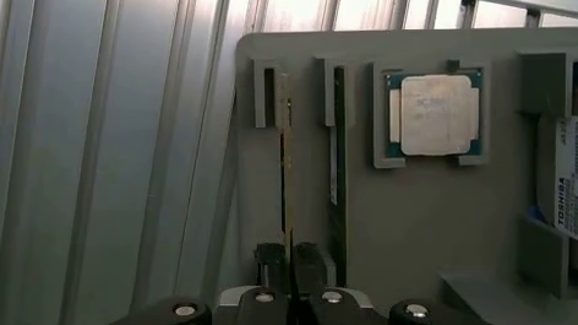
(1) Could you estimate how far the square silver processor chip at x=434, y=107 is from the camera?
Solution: 25.9cm
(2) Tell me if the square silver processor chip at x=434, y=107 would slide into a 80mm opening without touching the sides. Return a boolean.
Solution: true
